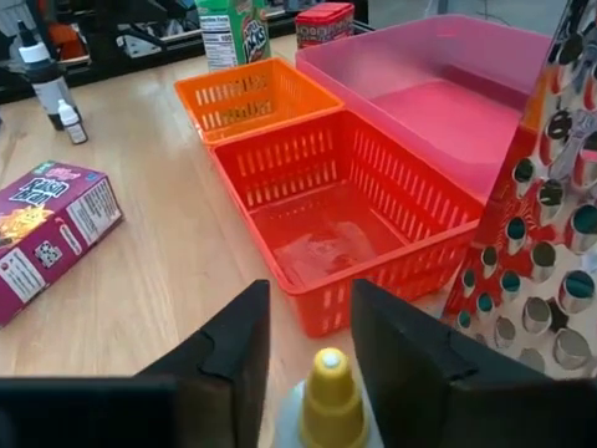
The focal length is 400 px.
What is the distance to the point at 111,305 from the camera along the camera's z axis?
0.292m

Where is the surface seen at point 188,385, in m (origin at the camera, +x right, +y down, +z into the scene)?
(-0.010, 0.015, 0.037)

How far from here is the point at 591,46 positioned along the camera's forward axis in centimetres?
13.2

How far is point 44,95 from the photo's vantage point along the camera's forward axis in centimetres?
45.8

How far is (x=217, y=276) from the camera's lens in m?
0.307

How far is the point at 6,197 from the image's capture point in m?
0.319

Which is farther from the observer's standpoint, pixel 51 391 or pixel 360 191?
pixel 360 191

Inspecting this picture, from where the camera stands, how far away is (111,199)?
0.347 meters

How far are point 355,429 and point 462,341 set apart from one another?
0.029 metres

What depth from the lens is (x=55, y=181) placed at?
0.331m

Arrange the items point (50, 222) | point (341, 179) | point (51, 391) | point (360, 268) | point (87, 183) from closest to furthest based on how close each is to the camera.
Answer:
1. point (51, 391)
2. point (360, 268)
3. point (50, 222)
4. point (87, 183)
5. point (341, 179)

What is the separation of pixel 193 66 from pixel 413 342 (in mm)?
687

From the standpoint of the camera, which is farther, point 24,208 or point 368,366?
point 24,208

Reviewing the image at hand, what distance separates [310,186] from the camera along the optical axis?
36.7 centimetres

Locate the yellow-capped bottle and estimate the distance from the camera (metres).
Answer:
[332,397], 0.078 metres

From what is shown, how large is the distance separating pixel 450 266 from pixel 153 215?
26.1cm

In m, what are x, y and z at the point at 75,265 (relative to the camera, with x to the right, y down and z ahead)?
(-0.190, 0.035, 0.326)

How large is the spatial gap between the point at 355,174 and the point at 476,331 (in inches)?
7.89
